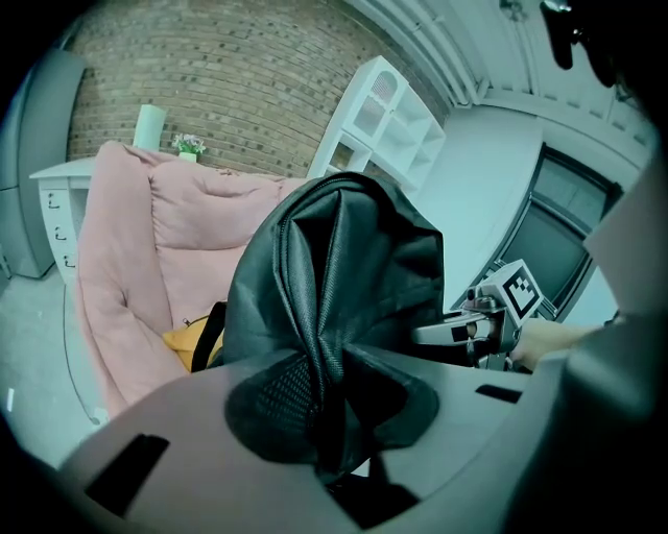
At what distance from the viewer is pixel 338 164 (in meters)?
1.182

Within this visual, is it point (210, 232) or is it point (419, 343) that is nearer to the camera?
point (419, 343)

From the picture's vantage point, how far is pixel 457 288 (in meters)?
1.264

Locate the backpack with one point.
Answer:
[334,281]

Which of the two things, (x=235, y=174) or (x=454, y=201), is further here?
(x=454, y=201)

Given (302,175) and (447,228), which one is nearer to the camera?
(302,175)

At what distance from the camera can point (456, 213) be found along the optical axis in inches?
49.95

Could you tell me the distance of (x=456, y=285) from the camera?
1.274 metres

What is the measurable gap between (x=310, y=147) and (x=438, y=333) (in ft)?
4.509

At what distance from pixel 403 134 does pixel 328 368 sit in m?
1.586

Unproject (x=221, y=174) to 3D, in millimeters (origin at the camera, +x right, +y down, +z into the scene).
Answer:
(-290, -243, 326)

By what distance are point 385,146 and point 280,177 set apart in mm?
1203

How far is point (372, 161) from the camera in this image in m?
1.297

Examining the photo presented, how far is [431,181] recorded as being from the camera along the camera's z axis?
1461 millimetres

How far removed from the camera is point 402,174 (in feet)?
3.928

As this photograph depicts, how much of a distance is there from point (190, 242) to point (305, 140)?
1.153 metres

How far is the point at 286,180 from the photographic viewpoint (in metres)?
0.510

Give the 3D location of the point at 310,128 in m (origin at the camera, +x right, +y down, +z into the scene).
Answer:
(-0.164, -1.043, 0.949)
